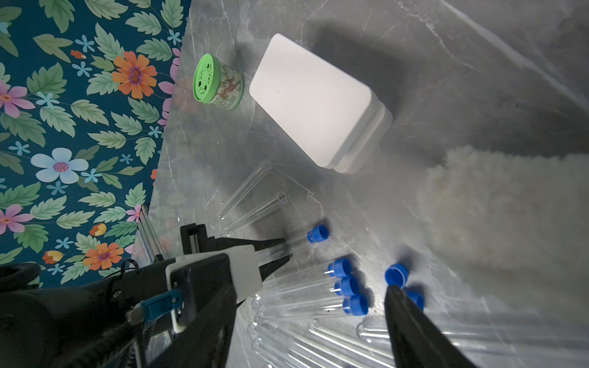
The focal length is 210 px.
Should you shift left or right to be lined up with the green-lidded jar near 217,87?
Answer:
left
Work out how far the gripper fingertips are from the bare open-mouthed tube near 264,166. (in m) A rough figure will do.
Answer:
0.21 meters
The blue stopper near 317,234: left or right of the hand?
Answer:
right
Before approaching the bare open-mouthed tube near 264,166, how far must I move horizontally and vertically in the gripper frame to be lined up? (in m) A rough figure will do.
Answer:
left 0.06 meters, then down 0.03 meters
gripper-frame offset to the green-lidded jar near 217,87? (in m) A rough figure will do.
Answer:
left 0.13 meters, then up 0.07 meters, then forward 0.27 meters
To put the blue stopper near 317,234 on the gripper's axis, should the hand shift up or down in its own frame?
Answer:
down
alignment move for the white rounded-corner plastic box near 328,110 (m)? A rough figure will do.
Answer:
right 0.02 meters, then up 0.06 meters
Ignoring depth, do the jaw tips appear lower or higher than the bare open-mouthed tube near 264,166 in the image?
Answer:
lower
